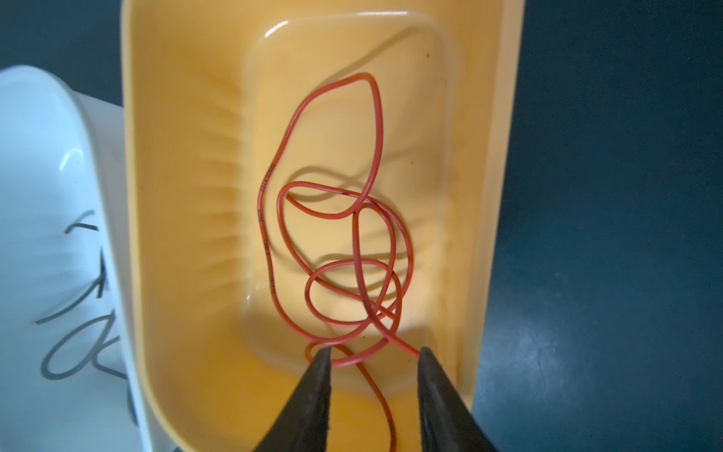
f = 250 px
Check: the spot at pixel <185, 300> nearer than 100mm to camera? Answer yes or no.
no
Check: the yellow tub at <187, 196> nearer than 300mm to camera? Answer yes or no.
yes
Check: the spot at pixel <75, 324> nearer than 100mm to camera? Answer yes or no.
no
Check: the spot at pixel <170, 142> nearer than 70mm to camera? Answer yes or no.
no
Check: the spot at pixel <296, 231> nearer than 310mm to camera? Answer yes or no.
yes
Check: the spot at pixel <420, 385> nearer than 200mm to camera? Answer yes or no.
yes
Now find how far the spot at pixel <296, 231> is from the yellow tub at <187, 196>. Tell me briefly.
approx 64mm
